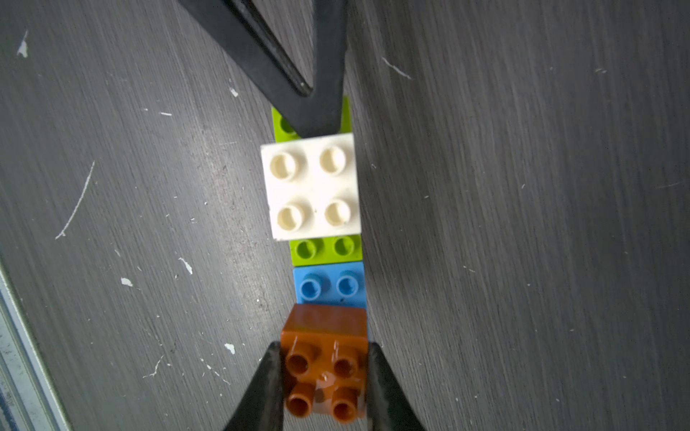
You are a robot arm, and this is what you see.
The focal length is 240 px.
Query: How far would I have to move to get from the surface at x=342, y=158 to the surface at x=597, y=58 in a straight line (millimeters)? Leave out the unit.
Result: 188
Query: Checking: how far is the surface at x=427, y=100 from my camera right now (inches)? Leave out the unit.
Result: 6.4
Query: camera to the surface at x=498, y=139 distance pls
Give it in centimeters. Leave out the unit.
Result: 16.2
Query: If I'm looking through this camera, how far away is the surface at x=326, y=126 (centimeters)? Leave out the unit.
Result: 8.5
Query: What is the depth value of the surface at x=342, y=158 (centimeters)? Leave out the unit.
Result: 8.3
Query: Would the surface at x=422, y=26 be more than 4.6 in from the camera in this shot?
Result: Yes.
